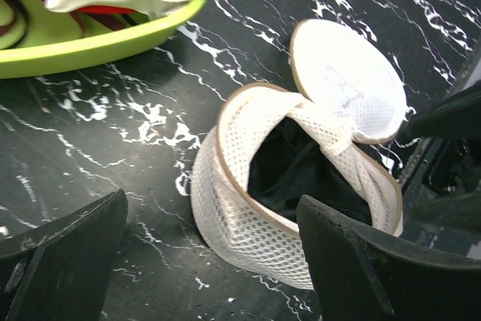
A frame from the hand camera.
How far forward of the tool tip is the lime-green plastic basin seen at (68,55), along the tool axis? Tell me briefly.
11.2 cm or so.

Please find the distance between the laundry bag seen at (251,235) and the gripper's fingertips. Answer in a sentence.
The gap is 5.3 cm.

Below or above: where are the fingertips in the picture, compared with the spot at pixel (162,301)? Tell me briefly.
In the picture, the fingertips are above the spot at pixel (162,301).

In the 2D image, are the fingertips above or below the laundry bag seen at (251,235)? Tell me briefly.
In the 2D image, the fingertips are above the laundry bag seen at (251,235).

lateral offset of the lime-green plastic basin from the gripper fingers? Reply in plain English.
Roughly 10.5 cm to the left for the lime-green plastic basin.

